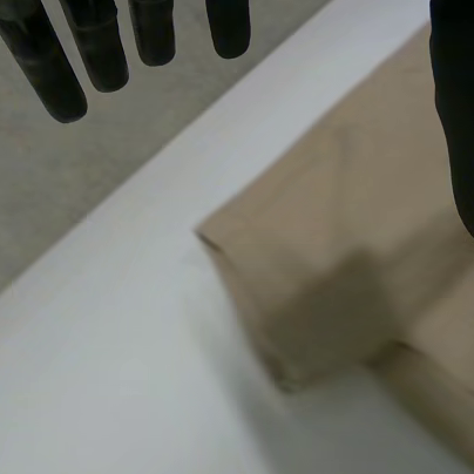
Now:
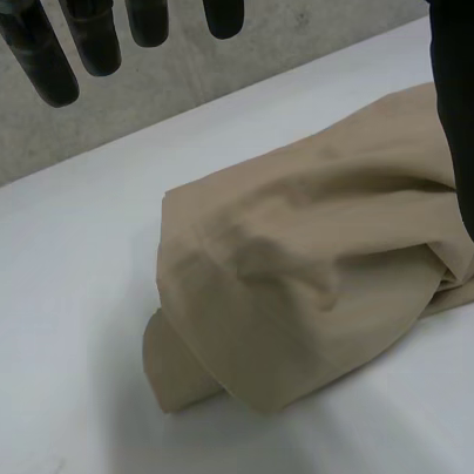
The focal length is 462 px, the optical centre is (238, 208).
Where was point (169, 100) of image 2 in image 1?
[202, 91]
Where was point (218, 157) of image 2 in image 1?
[283, 138]
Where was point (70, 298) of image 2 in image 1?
[214, 318]
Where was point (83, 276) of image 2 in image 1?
[214, 293]
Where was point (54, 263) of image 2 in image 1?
[177, 287]
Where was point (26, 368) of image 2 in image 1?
[209, 394]
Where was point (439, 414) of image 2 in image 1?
out of view
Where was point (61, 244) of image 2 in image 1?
[173, 267]
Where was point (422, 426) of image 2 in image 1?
out of view
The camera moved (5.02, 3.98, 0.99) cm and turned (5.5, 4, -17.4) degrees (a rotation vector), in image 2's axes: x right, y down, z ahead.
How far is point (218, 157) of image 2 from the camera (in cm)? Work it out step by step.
Same point in image 1: (283, 138)
Lens distortion: small
With the camera's turn undone = (283, 138) rotated by (-5.5, -4, 17.4) degrees = (263, 194)
Parallax in x = 263 - 218 = 45 px
Pixels from centre = 263 - 238 = 25 px
Depth = (focal length · move right - pixels from centre · move ahead) / parallax = (462 · 5.02 - 25 · 0.99) / 45 = (2319.24 - 24.75) / 45 = 2294.49 / 45 = 51.0 cm
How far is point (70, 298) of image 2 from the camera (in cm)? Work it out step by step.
Same point in image 1: (214, 318)
Lens distortion: small
With the camera's turn undone = (214, 318) rotated by (-5.5, -4, 17.4) degrees = (141, 349)
Parallax in x = 141 - 70 = 71 px
Pixels from centre = 141 - 238 = -97 px
Depth = (focal length · move right - pixels from centre · move ahead) / parallax = (462 · 5.02 - (-97) · 0.99) / 71 = (2319.24 - (-96.03)) / 71 = 2415.27 / 71 = 34.0 cm
